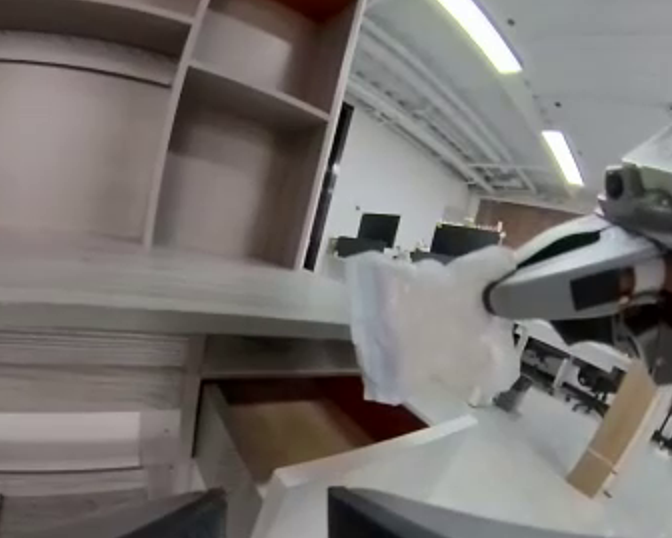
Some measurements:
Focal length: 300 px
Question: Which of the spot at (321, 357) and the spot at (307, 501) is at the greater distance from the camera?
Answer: The spot at (321, 357).

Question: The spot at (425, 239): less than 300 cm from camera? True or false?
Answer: False.

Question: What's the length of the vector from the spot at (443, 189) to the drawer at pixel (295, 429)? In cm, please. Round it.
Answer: ~536 cm.

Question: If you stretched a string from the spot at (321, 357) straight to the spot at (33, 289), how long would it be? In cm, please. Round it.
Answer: ~21 cm.

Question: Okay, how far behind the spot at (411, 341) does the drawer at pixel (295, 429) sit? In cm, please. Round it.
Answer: ~8 cm.

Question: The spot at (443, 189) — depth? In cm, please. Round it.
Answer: ~508 cm.

